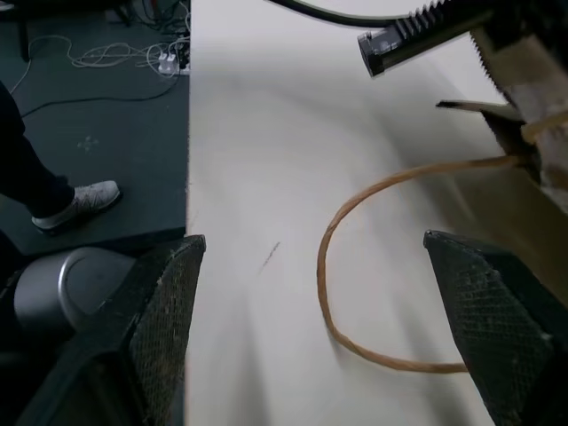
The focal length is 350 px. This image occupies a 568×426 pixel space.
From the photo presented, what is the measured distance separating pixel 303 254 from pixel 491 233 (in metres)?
0.096

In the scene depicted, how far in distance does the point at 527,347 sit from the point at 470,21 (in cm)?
11.3

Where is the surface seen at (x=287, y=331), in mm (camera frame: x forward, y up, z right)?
(158, -53, 4)

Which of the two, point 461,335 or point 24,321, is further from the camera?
point 24,321

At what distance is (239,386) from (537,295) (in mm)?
119

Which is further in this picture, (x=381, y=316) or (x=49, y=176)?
(x=49, y=176)

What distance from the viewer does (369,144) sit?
21.8 cm

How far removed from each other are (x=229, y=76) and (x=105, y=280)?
208 millimetres

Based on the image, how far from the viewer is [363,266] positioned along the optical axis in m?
0.172

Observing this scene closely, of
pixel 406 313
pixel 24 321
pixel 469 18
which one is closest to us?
pixel 469 18

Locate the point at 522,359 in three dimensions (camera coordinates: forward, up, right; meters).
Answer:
(0.062, -0.026, 0.043)

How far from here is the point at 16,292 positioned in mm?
285

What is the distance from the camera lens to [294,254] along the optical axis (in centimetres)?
17.9

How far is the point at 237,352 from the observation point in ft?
0.506

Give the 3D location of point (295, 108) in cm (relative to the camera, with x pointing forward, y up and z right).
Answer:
(24.3, 7.2, 1.1)

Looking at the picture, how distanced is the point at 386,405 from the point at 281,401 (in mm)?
42

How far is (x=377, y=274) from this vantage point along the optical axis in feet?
0.557

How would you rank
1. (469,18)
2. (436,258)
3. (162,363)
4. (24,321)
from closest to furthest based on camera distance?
(162,363) < (436,258) < (469,18) < (24,321)

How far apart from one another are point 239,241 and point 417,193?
3.98 inches

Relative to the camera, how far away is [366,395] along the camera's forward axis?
0.140 meters

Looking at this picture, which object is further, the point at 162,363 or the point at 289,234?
the point at 289,234

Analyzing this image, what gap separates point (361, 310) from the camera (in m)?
0.160

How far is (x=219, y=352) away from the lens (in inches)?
6.09
